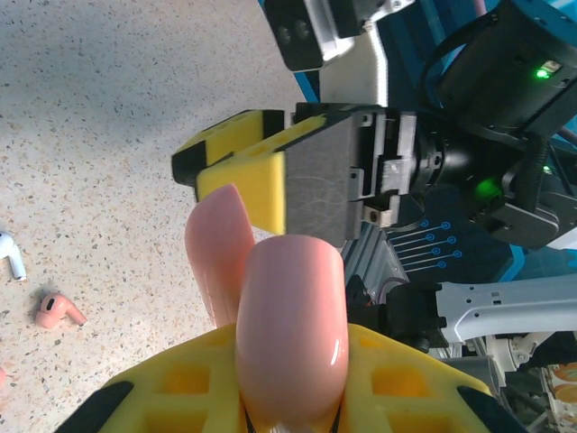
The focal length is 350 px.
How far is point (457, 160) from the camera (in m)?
0.227
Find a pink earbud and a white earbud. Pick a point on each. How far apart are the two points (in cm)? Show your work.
Pink earbud: pixel (57, 306), depth: about 22.6 cm
White earbud: pixel (9, 248), depth: about 21.4 cm
Difference in the image plane: about 4.4 cm
Depth difference = 22.6 - 21.4 = 1.2 cm
Total distance = sqrt(difference in the image plane^2 + depth difference^2) = sqrt(4.4^2 + 1.2^2) = 4.6 cm
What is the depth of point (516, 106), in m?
0.188
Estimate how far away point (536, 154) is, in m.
0.210
